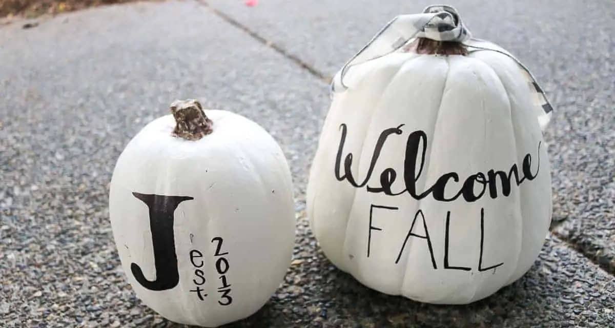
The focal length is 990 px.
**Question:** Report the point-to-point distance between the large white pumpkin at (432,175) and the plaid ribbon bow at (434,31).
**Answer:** Straight line: 14.0 cm.

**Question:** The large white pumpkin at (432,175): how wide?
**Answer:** 22.9 cm or so.

